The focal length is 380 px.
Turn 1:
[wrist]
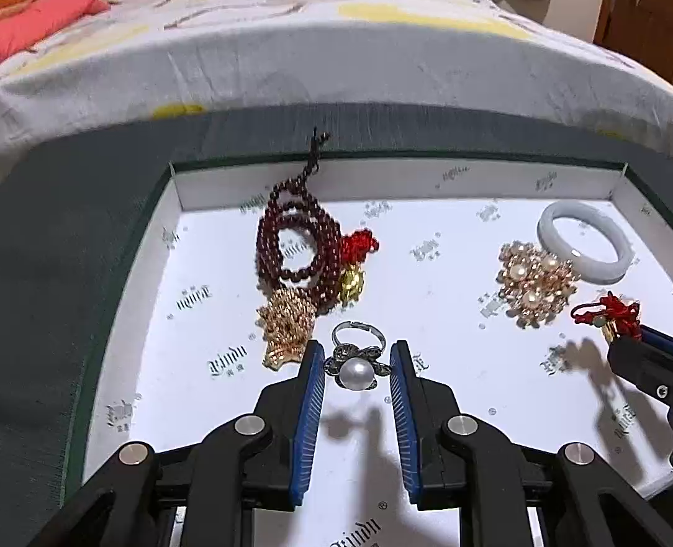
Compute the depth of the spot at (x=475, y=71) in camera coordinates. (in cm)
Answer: 37.2 centimeters.
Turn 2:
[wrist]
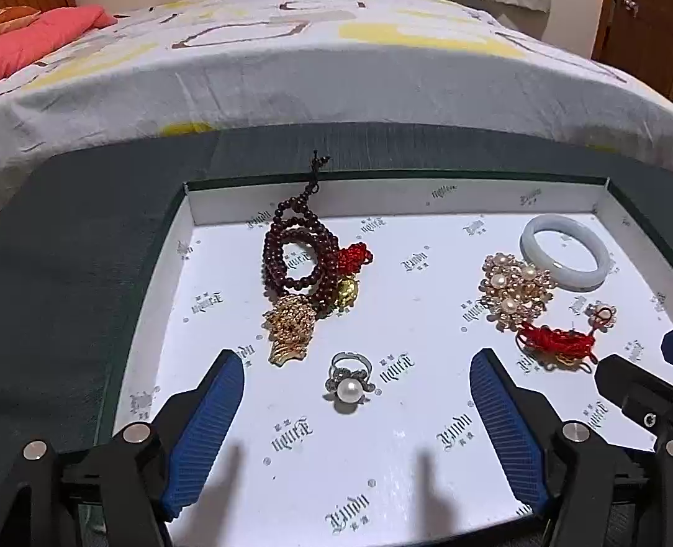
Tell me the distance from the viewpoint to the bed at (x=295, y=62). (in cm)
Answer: 39.7 centimeters.
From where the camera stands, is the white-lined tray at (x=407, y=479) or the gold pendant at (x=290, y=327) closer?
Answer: The white-lined tray.
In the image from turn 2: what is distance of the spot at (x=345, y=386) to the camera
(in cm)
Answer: 16.0 centimeters.
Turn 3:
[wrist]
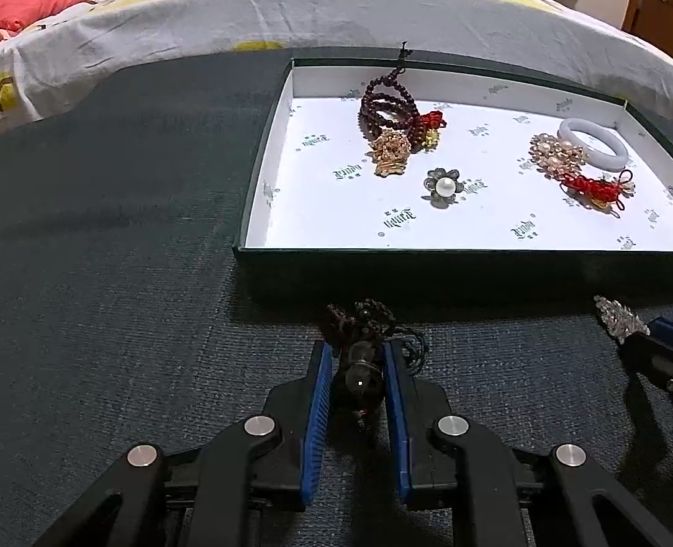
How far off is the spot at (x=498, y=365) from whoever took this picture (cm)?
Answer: 14.4 centimeters.
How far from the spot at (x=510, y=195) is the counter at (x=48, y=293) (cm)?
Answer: 27.2 centimeters.
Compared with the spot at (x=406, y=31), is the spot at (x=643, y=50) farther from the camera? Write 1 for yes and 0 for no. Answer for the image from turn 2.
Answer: 1
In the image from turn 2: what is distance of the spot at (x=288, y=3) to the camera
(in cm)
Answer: 86.0 centimeters.
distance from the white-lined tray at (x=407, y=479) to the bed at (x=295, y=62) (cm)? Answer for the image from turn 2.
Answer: 42.5 centimeters.
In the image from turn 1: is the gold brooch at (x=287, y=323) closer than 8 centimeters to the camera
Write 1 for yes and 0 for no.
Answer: 0
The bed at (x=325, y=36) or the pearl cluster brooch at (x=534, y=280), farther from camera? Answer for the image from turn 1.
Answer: The bed.
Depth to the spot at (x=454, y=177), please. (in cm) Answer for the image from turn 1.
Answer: 22.8 centimeters.
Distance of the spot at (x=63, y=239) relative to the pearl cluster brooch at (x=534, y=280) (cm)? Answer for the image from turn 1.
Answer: 29.1 centimeters.
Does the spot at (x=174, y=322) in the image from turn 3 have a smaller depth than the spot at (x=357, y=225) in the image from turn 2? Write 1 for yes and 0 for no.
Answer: 1
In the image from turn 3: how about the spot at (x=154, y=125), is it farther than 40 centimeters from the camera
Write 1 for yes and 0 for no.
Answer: 0
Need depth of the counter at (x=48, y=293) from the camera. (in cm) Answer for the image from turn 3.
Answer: 16.2 centimeters.
